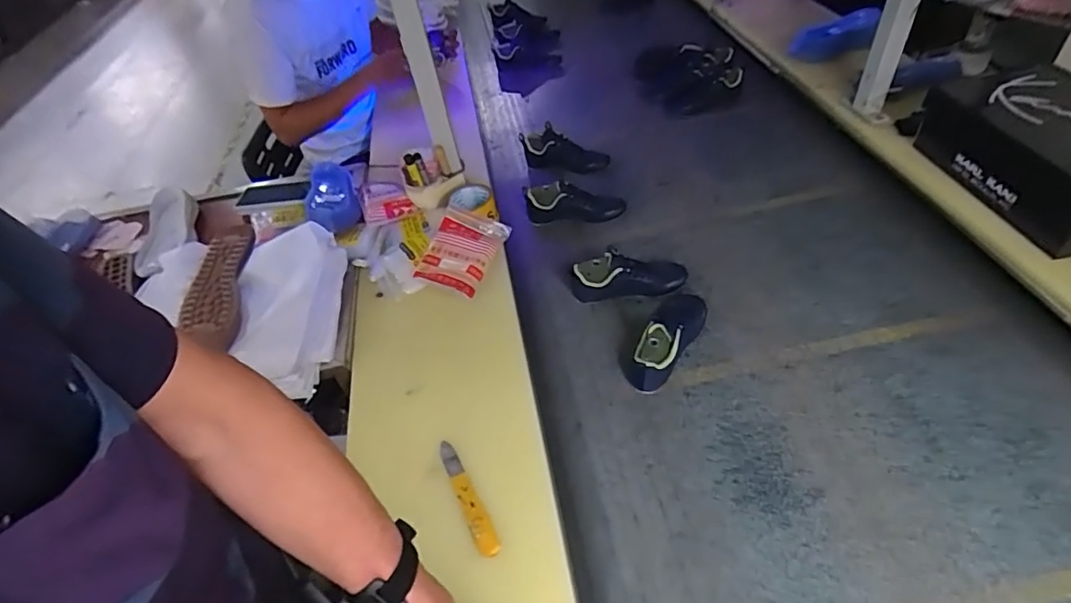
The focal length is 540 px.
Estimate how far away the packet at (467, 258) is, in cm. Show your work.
Edge pixels: (482, 216), (445, 287)
Real size across the line of sight ≈ 13.7 cm
Size in the image = sqrt((482 - 445)^2 + (287 - 216)^2) = 80 px
Distance = focal length * real size / size in the image = 540 * 13.7 / 80 = 92.5 cm
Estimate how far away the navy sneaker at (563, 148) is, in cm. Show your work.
Edge pixels: (522, 147), (609, 156)
Real size across the line of sight ≈ 19.0 cm
Size in the image = sqrt((609 - 522)^2 + (156 - 147)^2) = 87 px
Distance = focal length * real size / size in the image = 540 * 19.0 / 87 = 117.9 cm
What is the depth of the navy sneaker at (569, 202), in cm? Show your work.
Edge pixels: (526, 204), (625, 201)
Real size across the line of sight ≈ 19.7 cm
Size in the image = sqrt((625 - 526)^2 + (204 - 201)^2) = 99 px
Distance = focal length * real size / size in the image = 540 * 19.7 / 99 = 107.5 cm
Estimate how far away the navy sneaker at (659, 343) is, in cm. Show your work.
Edge pixels: (696, 295), (632, 386)
Real size across the line of sight ≈ 17.0 cm
Size in the image = sqrt((696 - 632)^2 + (386 - 295)^2) = 111 px
Distance = focal length * real size / size in the image = 540 * 17.0 / 111 = 82.7 cm
